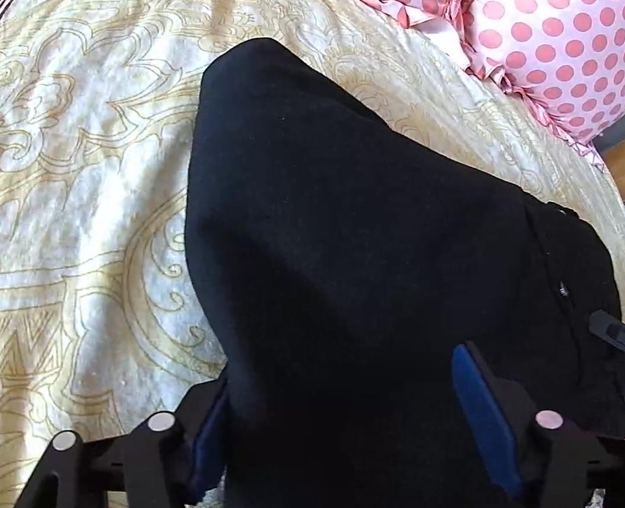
Q: What is the distance between the camera and pixel [460, 71]? Reply in plain English.
A: The z-distance from the camera to pixel [460, 71] is 320 millimetres.
Q: Find the real distance, not the image one, between pixel [108, 254] and pixel [180, 388]. Reply in plain English.
A: Measured point to point, pixel [108, 254] and pixel [180, 388] are 52 millimetres apart.
Q: What's the depth to pixel [269, 164]? Reply in plain English.
A: The camera's distance to pixel [269, 164] comes out to 115 millimetres.
Q: Distance of pixel [531, 99] relative to pixel [237, 265]? Reply in plain English.
A: As the crow flies, pixel [237, 265] to pixel [531, 99] is 514 millimetres.
Q: Please report the distance between the lens and pixel [531, 99]. Reply in plain English.
A: The z-distance from the camera to pixel [531, 99] is 422 millimetres.
Q: camera to pixel [180, 388] distance pls
Reply in plain English.
A: From where the picture was taken, pixel [180, 388] is about 110 millimetres away.
